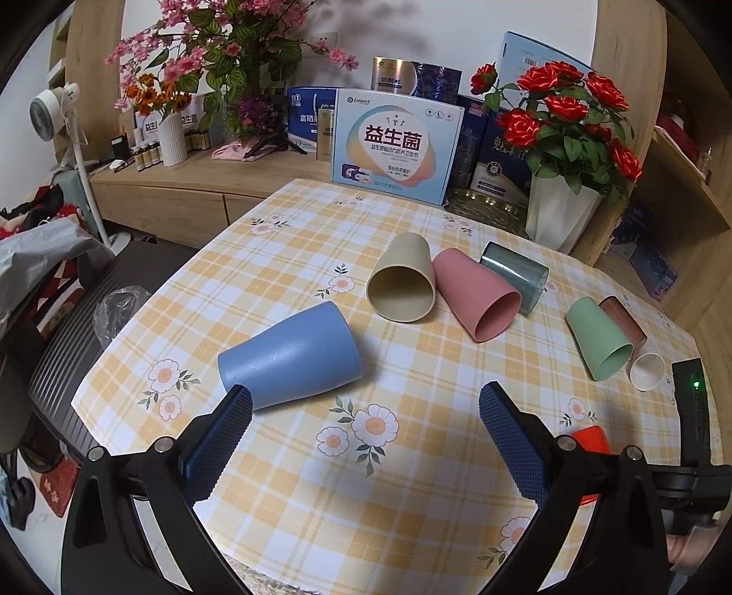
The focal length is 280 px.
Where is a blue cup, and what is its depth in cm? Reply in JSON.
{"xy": [309, 354], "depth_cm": 20.2}
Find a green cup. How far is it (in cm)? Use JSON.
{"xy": [588, 315], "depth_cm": 29.1}
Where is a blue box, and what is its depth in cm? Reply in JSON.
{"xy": [306, 100], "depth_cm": 67.8}
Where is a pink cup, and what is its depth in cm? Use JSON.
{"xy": [484, 302], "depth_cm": 26.5}
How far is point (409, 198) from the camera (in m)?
0.62
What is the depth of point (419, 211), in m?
0.52
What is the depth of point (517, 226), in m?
0.60
